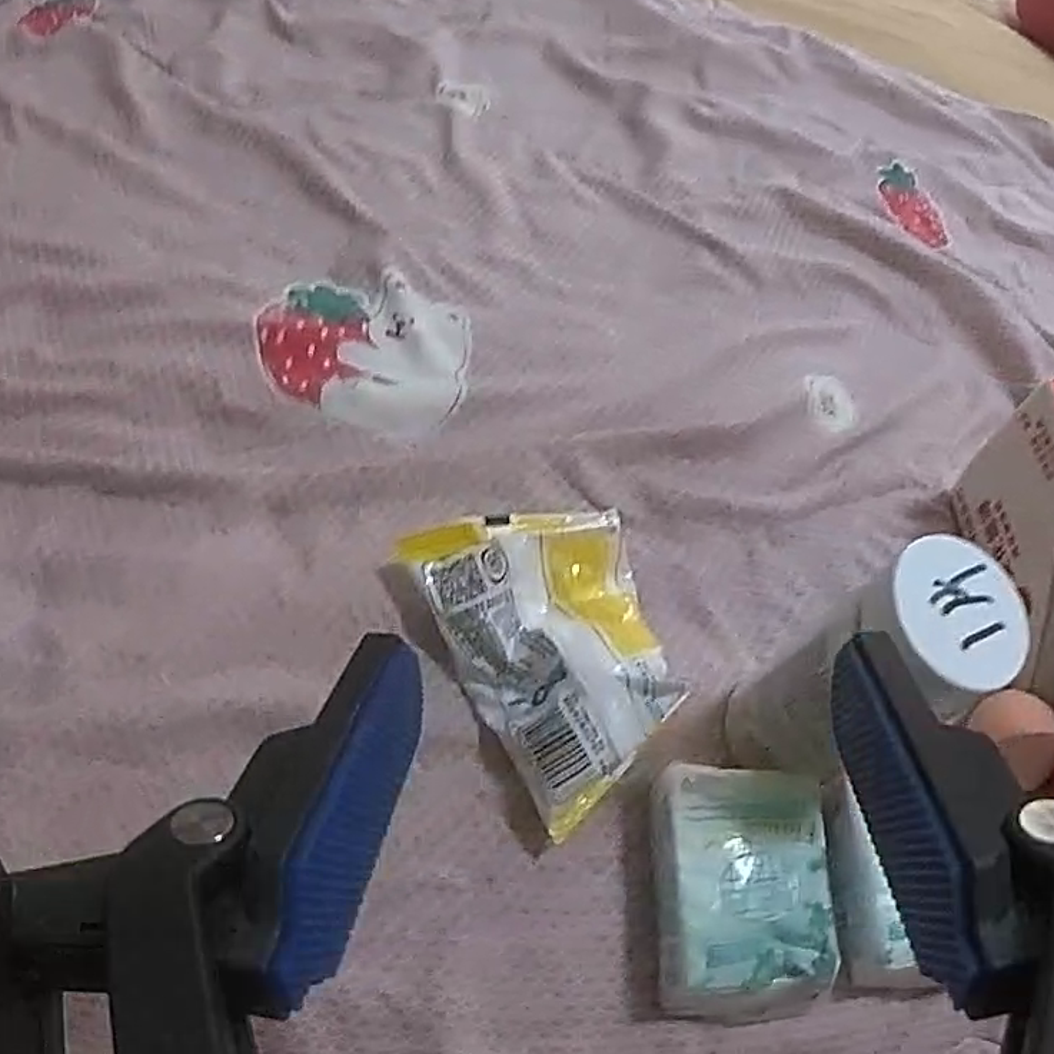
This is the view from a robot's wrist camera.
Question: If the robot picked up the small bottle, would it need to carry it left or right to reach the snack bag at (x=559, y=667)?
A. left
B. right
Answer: A.

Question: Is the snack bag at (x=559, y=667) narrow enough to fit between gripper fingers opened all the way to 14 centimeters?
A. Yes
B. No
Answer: A.

